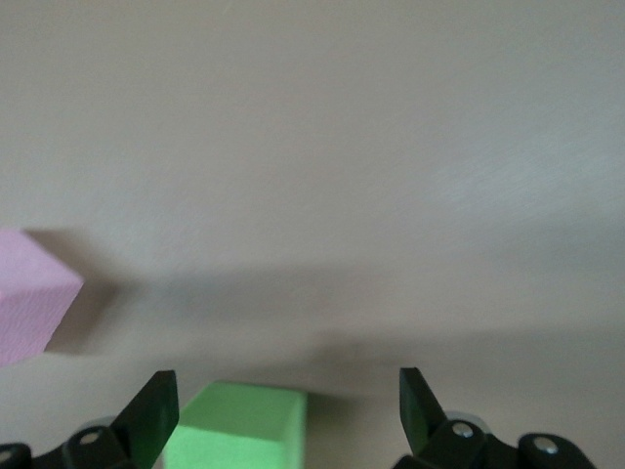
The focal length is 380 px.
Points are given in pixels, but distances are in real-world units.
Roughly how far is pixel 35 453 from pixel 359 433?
0.229 m

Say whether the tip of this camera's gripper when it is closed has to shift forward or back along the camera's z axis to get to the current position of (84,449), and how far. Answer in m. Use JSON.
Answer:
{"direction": "back", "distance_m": 0.067}

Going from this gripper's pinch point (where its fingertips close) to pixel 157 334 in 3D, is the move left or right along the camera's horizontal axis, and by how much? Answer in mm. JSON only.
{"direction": "left", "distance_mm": 93}

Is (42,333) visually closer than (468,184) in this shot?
No

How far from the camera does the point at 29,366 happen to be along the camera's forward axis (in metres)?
0.264

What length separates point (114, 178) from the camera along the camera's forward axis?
0.252m

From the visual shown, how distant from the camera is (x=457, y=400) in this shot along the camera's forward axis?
22.2cm

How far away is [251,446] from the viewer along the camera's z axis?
16.8 cm

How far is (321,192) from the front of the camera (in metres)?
0.232

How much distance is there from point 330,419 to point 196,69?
0.237 metres

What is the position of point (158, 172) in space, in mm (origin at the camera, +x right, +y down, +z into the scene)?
(-103, -42, 247)

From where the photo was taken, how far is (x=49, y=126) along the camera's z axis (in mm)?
259

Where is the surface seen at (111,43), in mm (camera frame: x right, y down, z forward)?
(-136, -129, 251)

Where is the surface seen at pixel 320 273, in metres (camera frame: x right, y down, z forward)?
(0.004, 0.023, 0.232)

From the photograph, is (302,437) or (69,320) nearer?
(302,437)

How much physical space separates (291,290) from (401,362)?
79 millimetres

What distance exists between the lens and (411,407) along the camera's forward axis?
5.11 inches

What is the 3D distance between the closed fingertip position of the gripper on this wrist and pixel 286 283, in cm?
7.8

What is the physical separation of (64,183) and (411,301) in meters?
0.244

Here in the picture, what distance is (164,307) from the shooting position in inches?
9.75

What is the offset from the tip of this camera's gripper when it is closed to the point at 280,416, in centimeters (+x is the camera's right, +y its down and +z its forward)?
(-0.7, 3.3, 3.0)

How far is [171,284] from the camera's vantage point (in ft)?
0.809

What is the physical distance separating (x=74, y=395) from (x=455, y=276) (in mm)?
266

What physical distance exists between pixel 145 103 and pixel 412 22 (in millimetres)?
176

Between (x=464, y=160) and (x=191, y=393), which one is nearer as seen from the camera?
(x=464, y=160)
